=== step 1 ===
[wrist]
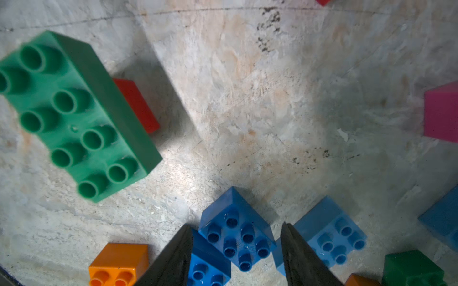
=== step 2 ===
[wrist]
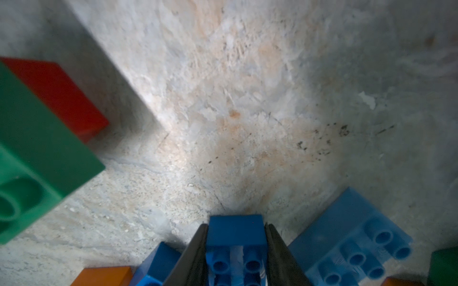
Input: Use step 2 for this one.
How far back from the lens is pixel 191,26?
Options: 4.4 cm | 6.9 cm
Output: 6.9 cm
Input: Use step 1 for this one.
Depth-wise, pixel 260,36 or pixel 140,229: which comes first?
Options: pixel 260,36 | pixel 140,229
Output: pixel 260,36
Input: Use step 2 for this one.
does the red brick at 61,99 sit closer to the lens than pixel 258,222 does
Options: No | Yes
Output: Yes
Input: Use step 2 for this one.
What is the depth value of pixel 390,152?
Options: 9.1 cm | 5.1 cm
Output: 9.1 cm
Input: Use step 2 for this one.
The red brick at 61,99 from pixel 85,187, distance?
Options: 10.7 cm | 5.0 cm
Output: 5.0 cm
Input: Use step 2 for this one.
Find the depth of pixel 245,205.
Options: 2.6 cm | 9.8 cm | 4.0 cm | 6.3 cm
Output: 9.8 cm
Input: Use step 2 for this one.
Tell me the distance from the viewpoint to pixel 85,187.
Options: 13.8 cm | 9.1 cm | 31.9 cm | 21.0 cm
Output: 9.1 cm
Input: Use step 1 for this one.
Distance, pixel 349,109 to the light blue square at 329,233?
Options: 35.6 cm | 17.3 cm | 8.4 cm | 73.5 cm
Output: 8.4 cm
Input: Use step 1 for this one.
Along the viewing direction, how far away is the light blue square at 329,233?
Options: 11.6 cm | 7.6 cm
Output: 11.6 cm
